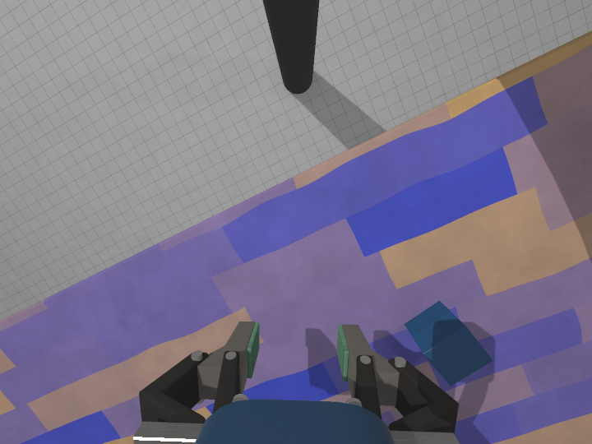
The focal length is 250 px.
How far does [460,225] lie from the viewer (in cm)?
19.1

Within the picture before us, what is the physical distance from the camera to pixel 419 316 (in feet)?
0.670

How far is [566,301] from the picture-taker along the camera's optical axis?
7.90 inches

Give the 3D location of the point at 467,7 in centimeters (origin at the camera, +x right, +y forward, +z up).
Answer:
(47.5, 69.0, 59.3)

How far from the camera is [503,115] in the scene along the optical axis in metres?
0.174

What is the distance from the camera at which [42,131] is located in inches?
31.51

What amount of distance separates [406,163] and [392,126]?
26.19 inches

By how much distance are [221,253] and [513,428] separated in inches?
12.14

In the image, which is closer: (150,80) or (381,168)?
(381,168)

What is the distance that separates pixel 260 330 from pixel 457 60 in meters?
0.901

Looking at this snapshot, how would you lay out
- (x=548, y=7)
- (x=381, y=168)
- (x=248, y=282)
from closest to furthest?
(x=381, y=168), (x=248, y=282), (x=548, y=7)

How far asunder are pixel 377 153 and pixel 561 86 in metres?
0.128

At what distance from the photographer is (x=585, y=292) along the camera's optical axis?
0.198 m

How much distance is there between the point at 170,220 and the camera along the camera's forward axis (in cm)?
84.8

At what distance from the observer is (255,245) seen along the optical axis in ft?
0.655

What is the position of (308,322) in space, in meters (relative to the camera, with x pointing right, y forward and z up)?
(0.011, 0.213, -0.086)

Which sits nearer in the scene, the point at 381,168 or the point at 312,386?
the point at 381,168
